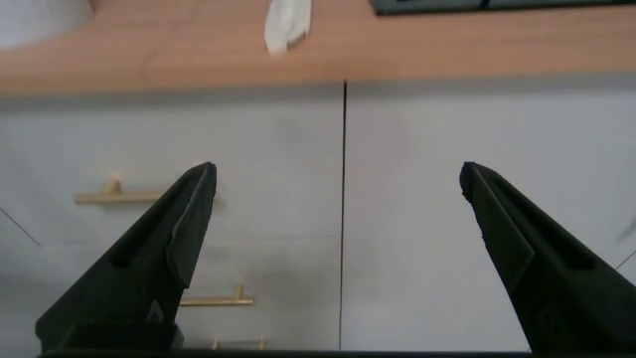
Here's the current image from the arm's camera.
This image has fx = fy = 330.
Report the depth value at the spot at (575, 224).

16.3 in.

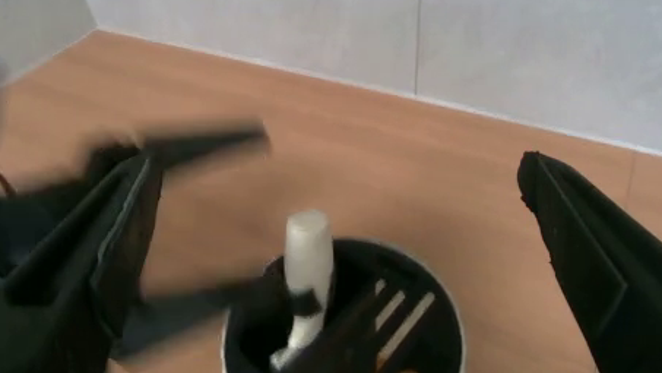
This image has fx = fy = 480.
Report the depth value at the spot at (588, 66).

22.7 in.

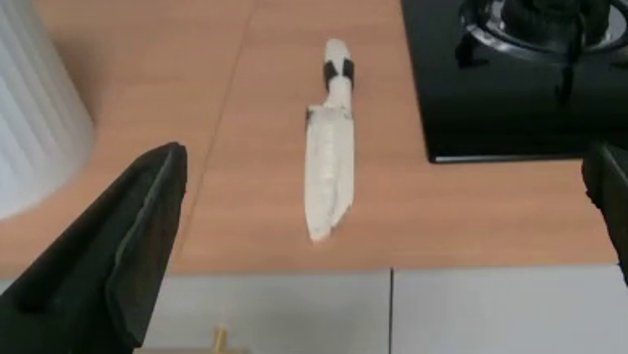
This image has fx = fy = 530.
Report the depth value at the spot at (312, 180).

16.7 in.

